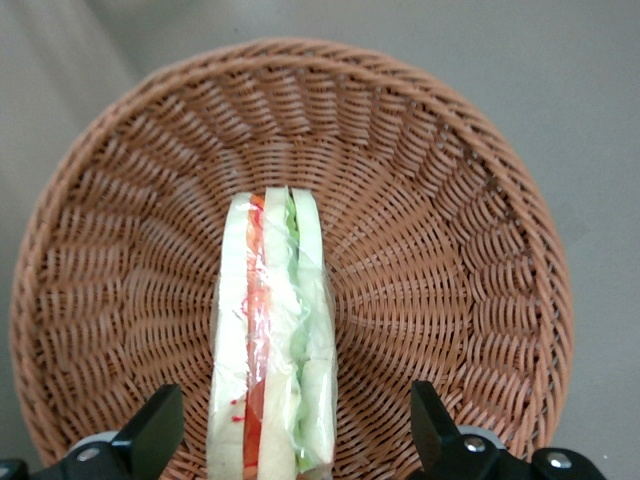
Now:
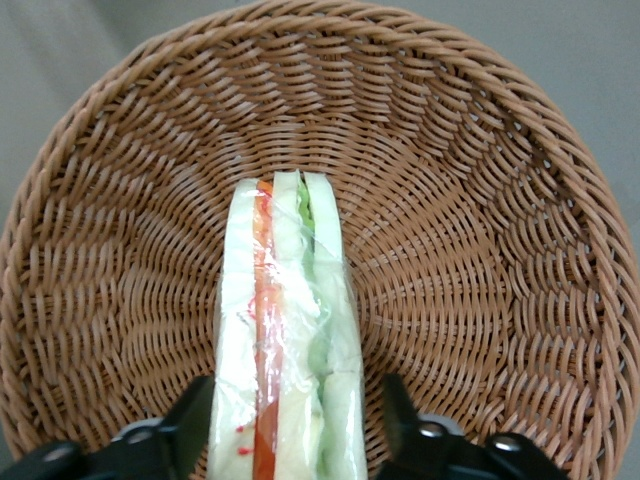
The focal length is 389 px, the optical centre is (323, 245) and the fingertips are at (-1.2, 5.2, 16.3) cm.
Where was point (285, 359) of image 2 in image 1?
[271, 348]
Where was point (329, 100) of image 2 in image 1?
[316, 124]
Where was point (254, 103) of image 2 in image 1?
[249, 125]
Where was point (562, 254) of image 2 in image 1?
[511, 265]
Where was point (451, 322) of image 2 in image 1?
[418, 322]
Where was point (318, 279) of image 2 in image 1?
[301, 283]
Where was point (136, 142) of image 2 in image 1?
[144, 157]
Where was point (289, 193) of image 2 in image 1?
[278, 207]
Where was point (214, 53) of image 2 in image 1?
[215, 83]
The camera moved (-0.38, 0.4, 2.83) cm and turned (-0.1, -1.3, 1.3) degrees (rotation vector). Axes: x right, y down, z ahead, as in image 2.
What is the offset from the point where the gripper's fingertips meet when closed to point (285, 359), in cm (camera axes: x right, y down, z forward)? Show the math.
Match in image 1: (271, 348)
Lens distortion: small
With the camera's turn undone = (271, 348) rotated by (0.1, 1.3, -1.3) degrees = (282, 348)
Disparity in y = 348 - 359 = -11 px
Pixels from centre = 348 - 245 = 103 px
Depth = (focal length * move down - pixels from centre * move ahead) / disparity = (389 * 0.4 - 103 * 2.83) / (-11) = (155.6 - 291.49) / (-11) = -135.89 / (-11) = 12.4 cm
Right of the camera = (x - centre x) * depth / focal length = (285 - 323) * 12.4 / 389 = -1.2 cm
Down from the camera = (y - centre y) * depth / focal length = (359 - 245) * 12.4 / 389 = 3.6 cm
Offset = (right, down, depth) - fingertips = (-1.2, 3.6, 12.4) - (-1.2, 5.2, 16.3) = (0.0, -1.6, -3.9) cm
Between the fingers? no
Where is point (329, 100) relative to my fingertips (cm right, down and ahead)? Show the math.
Match in image 1: (316, 124)
Lens distortion: small
With the camera's turn undone = (316, 124) rotated by (0.1, 1.3, -1.3) degrees = (322, 123)
Disparity in y = 123 - 100 = 23 px
Pixels from centre = 123 - 245 = -122 px
Depth = (focal length * move down - pixels from centre * move ahead) / disparity = (389 * 0.4 - (-122) * 2.83) / 23 = (155.6 - (-345.26)) / 23 = 500.86 / 23 = 21.8 cm
Right of the camera = (x - centre x) * depth / focal length = (329 - 323) * 21.8 / 389 = 0.3 cm
Down from the camera = (y - centre y) * depth / focal length = (100 - 245) * 21.8 / 389 = -8.1 cm
Offset = (right, down, depth) - fingertips = (0.3, -8.1, 21.8) - (-1.2, 5.2, 16.3) = (1.5, -13.3, 5.5) cm
Between the fingers? no
